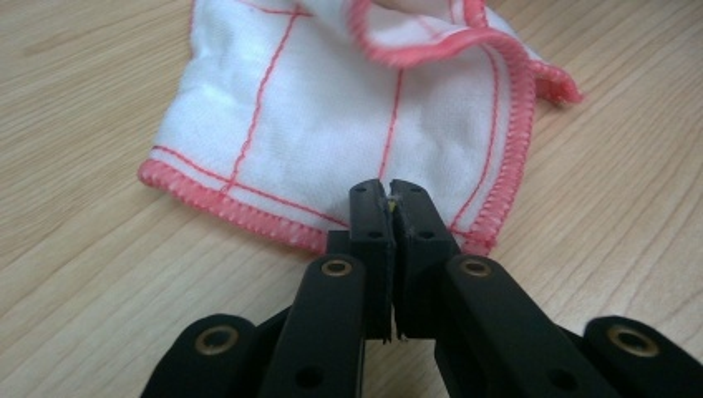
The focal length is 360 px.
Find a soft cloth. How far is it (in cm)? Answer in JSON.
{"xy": [340, 93], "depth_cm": 12.3}
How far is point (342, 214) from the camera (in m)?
0.100
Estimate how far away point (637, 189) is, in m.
0.117
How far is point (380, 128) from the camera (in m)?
0.116
